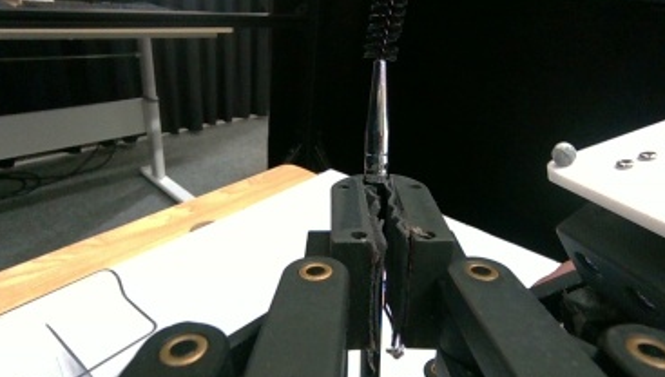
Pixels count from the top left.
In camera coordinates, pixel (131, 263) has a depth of 42.4 cm.
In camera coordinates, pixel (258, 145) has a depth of 231.4 cm.
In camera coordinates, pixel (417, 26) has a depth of 120.4 cm.
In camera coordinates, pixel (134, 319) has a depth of 35.7 cm.
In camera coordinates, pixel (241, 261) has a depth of 45.0 cm.
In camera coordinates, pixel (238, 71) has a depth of 242.4 cm.
